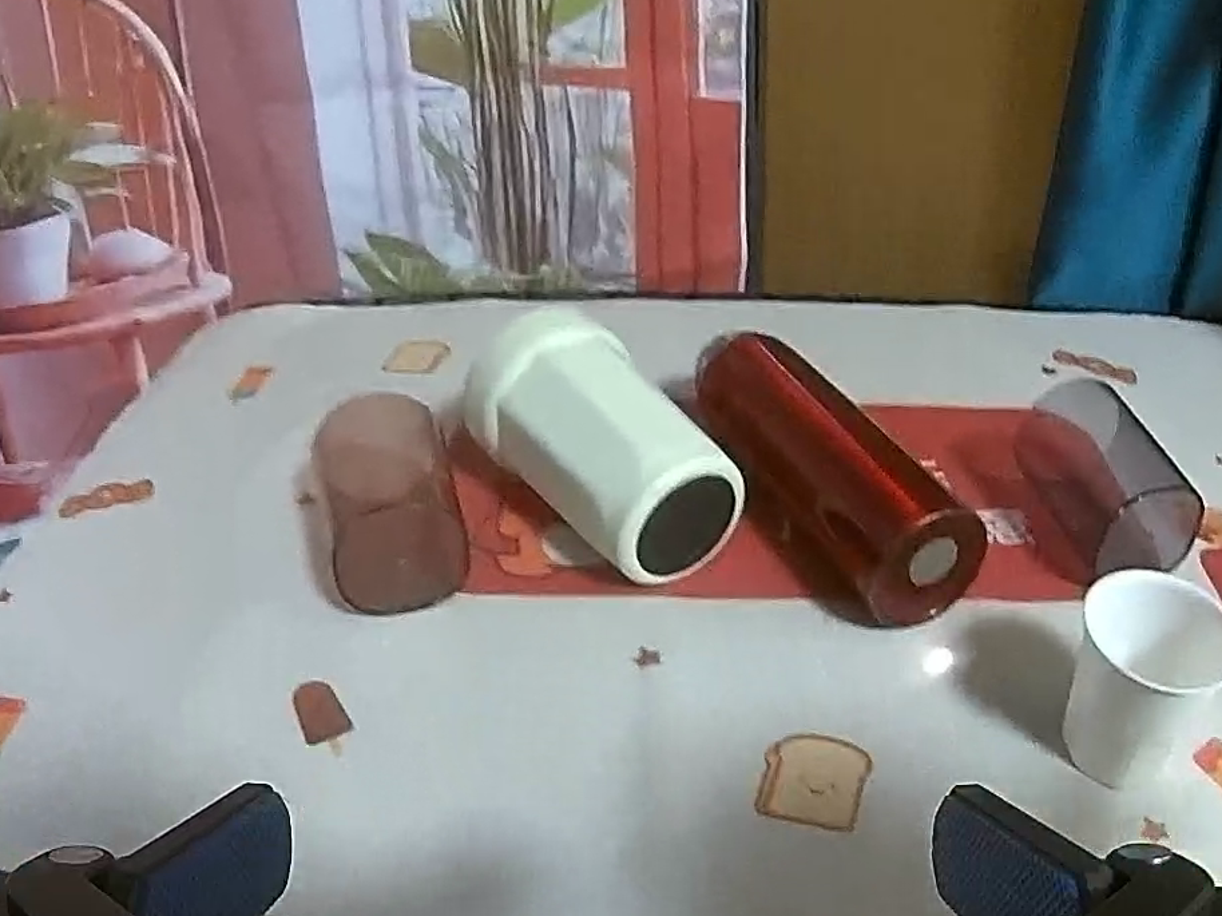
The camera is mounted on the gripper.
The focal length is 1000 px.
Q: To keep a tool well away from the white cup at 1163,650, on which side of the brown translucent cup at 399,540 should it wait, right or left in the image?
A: left
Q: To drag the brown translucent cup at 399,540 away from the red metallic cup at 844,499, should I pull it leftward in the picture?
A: yes
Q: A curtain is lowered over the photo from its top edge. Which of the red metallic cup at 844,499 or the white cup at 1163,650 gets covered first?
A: the red metallic cup
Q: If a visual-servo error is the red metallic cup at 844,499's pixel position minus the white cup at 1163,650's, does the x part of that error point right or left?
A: left
